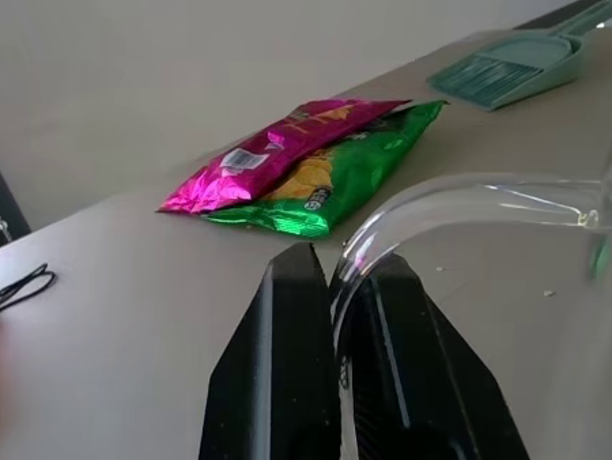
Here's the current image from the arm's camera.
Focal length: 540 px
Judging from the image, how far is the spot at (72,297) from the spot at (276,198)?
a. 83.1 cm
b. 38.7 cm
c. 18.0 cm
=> c
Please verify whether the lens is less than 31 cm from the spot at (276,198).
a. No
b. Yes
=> a
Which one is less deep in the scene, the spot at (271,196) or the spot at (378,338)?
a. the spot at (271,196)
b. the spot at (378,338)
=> b
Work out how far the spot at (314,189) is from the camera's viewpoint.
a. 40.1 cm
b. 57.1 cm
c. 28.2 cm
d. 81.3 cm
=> a
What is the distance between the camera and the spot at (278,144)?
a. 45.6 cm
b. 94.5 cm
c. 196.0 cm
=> a
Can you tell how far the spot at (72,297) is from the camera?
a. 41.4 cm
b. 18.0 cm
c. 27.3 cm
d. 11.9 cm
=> a
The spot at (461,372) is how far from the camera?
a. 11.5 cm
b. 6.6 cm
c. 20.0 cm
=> b
